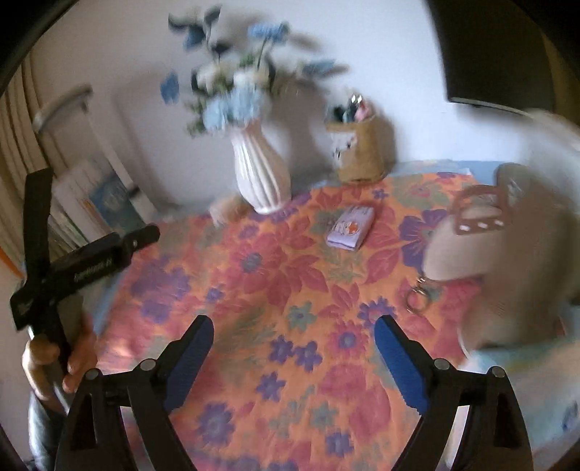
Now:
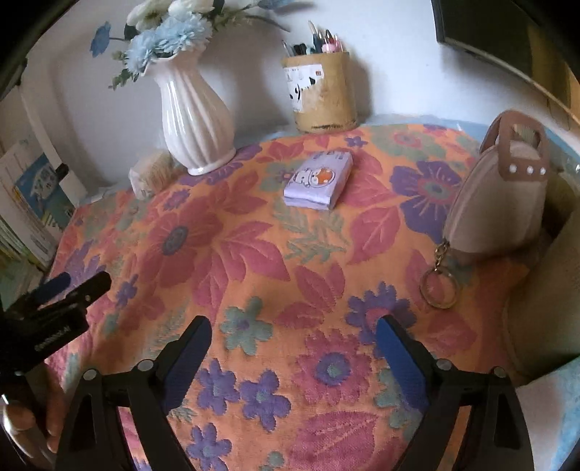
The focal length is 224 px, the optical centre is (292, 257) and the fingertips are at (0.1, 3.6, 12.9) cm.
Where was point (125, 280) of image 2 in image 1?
[213, 287]
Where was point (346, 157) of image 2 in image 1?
[369, 211]
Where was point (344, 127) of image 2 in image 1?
[373, 180]
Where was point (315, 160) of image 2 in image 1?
[349, 214]
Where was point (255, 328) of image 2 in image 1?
[306, 317]
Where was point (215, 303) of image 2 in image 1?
[282, 303]
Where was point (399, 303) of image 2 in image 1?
[389, 308]
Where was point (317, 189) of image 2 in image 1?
[348, 237]
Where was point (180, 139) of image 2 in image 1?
[250, 186]
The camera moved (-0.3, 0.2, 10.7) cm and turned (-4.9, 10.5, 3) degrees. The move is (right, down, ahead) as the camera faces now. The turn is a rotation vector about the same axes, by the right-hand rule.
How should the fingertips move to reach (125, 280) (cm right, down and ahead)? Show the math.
Match in image 1: (213, 287)
Lens distortion: too large to triangulate
Depth by eye: about 17.4 cm
Right of the camera: about -16.2 cm
Down from the camera: about 2.3 cm
Offset = (right, down, depth) - fingertips = (-16.2, 2.3, 17.4) - (0.1, 3.6, 12.9) = (-16.3, -1.3, 4.5) cm
Between the fingers? no
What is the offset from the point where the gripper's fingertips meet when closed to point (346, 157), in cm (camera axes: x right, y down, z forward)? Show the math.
Match in image 1: (369, 211)
Lens distortion: too large to triangulate
Depth by eye: about 18.7 cm
Right of the camera: about 5.0 cm
Down from the camera: about -9.2 cm
Offset = (right, down, depth) - fingertips = (5.0, -9.2, 18.7) - (0.1, 3.6, 12.9) = (4.9, -12.8, 5.8) cm
Between the fingers? no
